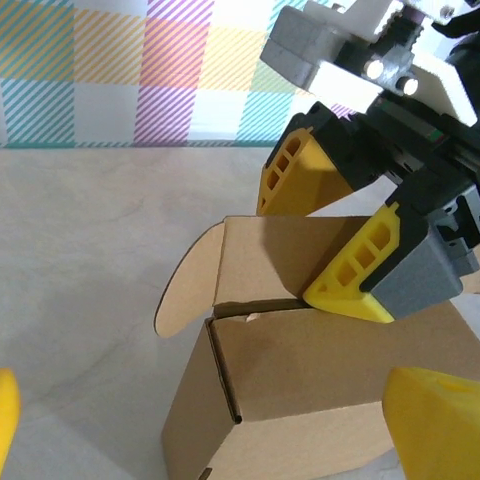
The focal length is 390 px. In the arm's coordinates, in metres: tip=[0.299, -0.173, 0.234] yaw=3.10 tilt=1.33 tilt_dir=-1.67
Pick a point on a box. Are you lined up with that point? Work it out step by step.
Box: at (277, 400)
Spot straight below the gripper: below the image
Offset right in the image ≈ 0.047 m
Offset up in the image ≈ 0.033 m
Image right, in the arm's axes = (cos(yaw), sin(yaw)) = (cos(3.10), sin(3.10)) = (-0.999, 0.042)
Image up, in the arm's axes = (-sin(yaw), cos(yaw)) = (-0.042, -0.999)
Move = offset right · image right + offset up · image up = 0.047 · (-0.999, 0.042) + 0.033 · (-0.042, -0.999) = (-0.048, -0.031) m
Target = tip + move = (0.299, -0.173) + (-0.048, -0.031) = (0.251, -0.204) m
Length of the move = √((-0.048)² + (-0.031)²) = 0.057 m
Lined up (within 0.02 m)? 0.057 ≥ 0.02, so no
